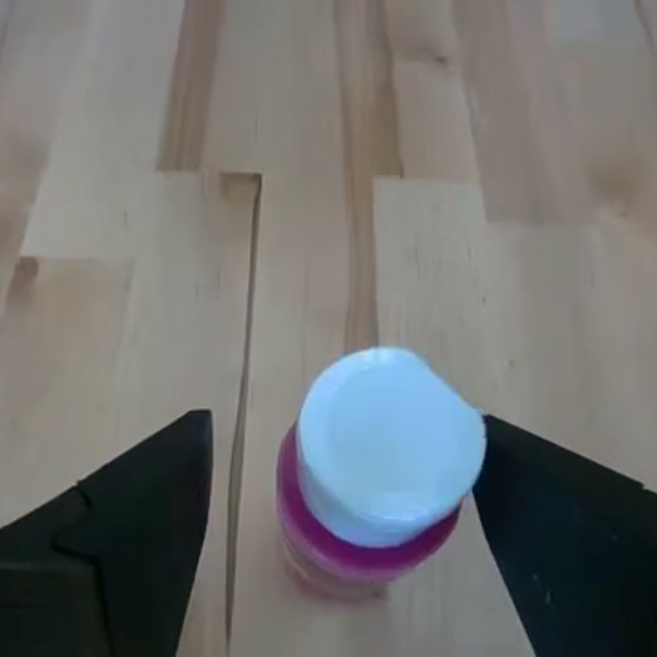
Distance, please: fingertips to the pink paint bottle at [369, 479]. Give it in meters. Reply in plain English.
The Euclidean distance from the gripper fingertips to the pink paint bottle at [369, 479] is 0.028 m.

